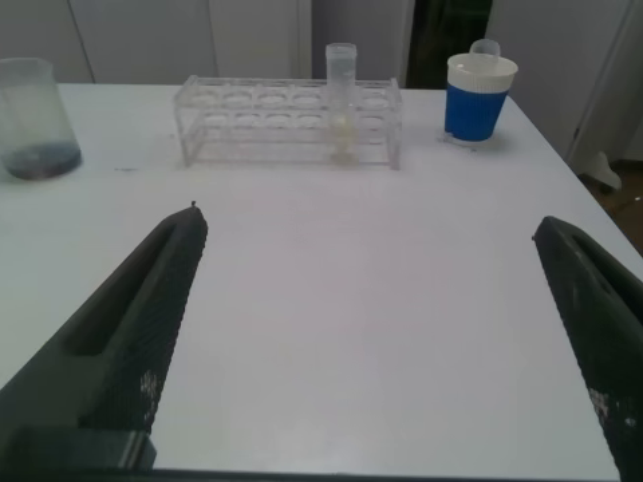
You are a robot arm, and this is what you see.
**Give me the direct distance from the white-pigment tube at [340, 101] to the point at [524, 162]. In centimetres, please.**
Roughly 22.1 centimetres.

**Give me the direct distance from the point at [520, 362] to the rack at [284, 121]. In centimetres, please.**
Roughly 34.0 centimetres.

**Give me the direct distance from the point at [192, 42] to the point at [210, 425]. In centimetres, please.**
Roughly 133.2 centimetres.

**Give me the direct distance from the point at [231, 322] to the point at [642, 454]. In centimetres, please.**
Roughly 27.2 centimetres.

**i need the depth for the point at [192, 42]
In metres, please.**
Roughly 1.334 metres.

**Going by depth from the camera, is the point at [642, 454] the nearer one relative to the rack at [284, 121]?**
Yes.

